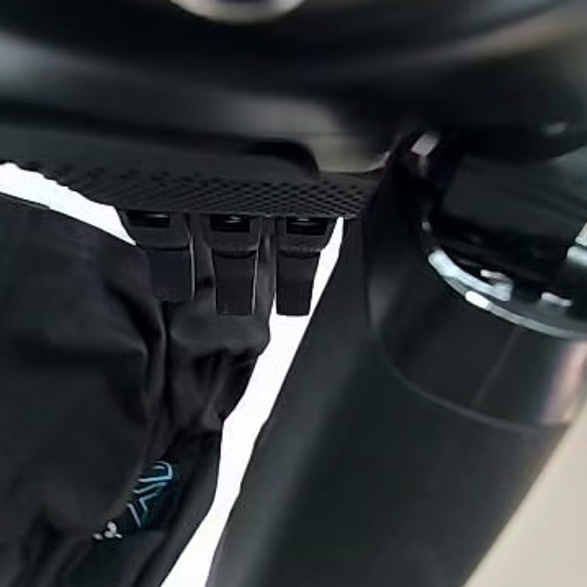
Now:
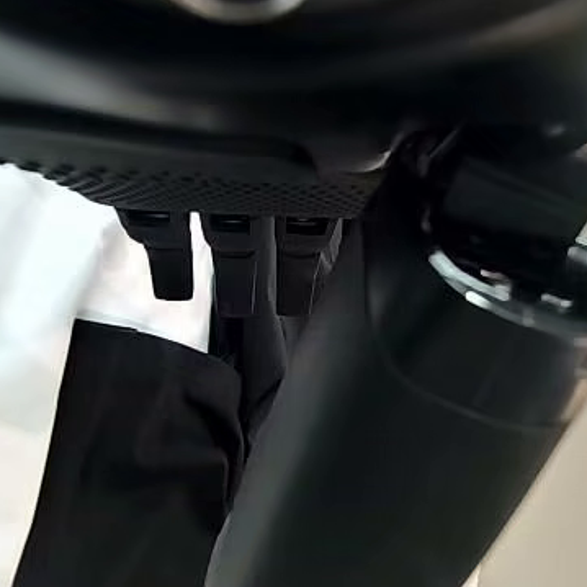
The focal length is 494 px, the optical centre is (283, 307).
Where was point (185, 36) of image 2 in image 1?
on the gripper
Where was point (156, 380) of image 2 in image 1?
[70, 262]
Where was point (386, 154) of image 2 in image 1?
on the gripper
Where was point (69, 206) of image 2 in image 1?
out of view
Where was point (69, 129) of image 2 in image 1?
on the gripper
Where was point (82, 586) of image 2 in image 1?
out of view
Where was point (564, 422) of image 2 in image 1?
on the gripper
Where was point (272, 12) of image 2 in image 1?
on the gripper
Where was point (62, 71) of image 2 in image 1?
on the gripper
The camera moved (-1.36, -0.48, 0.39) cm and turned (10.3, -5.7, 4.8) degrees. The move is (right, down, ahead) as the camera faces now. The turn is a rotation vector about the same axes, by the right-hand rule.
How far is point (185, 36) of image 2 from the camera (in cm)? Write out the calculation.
In image 1: it moves with the camera, so can't triangulate
Depth by eye ≈ 4.9 cm
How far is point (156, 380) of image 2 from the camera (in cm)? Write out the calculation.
In image 1: (70, 262)
Lens distortion: small
Corrected for the turn = (70, 262) rotated by (-10.3, 5.7, -4.8) degrees = (126, 366)
Shift in x = 126 - 156 = -30 px
Pixels from centre = 126 - 283 = -157 px
Depth = (focal length * move right - pixels from centre * move ahead) / shift = (494 * (-1.36) - (-157) * 0.39) / (-30) = (-671.84 - (-61.23)) / (-30) = -610.61 / (-30) = 20.4 cm
